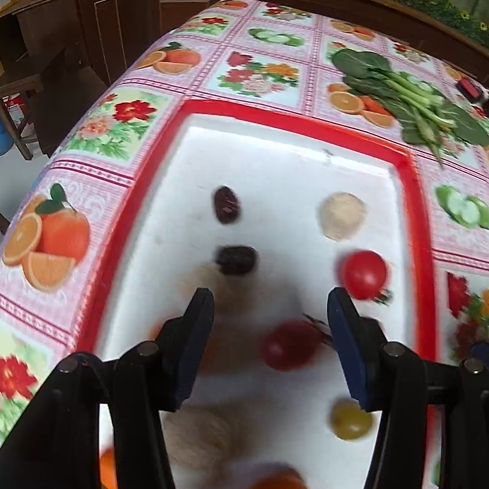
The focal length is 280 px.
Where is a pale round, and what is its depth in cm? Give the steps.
Position in the image: (341, 215)
Endpoints: (326, 237), (353, 195)
Size in pixels = √((353 − 326)² + (237 − 195)²) = 50 px
Physical size ≈ 3.5 cm
Depth = focal length × physical size / size in pixels = 280 × 3.5 / 50 = 19.6 cm
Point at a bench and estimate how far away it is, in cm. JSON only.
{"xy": [65, 100], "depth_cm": 63.6}
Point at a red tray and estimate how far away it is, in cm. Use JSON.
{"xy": [415, 199], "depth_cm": 20.4}
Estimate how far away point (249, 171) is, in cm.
21.8
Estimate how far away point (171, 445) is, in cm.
9.6
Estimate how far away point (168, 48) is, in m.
0.291
